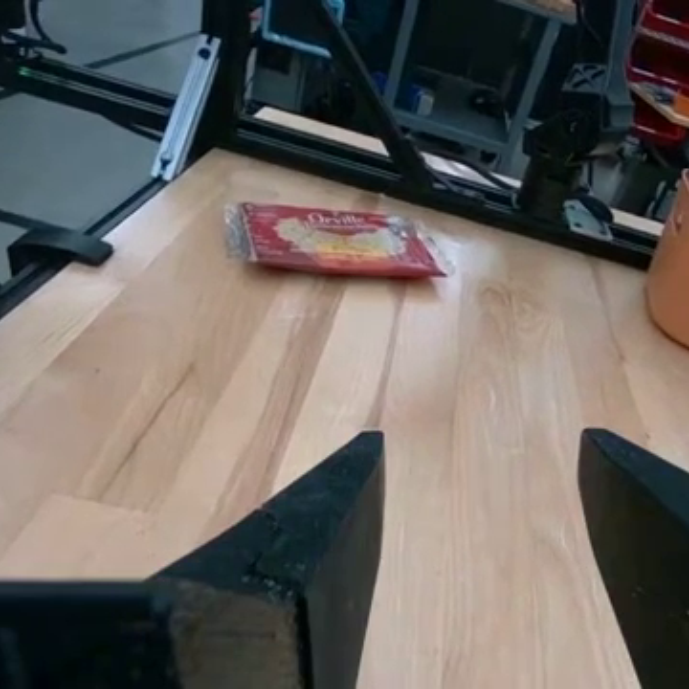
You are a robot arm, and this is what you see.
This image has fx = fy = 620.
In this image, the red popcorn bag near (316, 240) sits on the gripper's left.
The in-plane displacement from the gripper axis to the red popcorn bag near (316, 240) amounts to 9.4 centimetres to the left and 3.9 centimetres down.
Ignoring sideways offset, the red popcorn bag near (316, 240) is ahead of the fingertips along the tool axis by 40.1 centimetres.
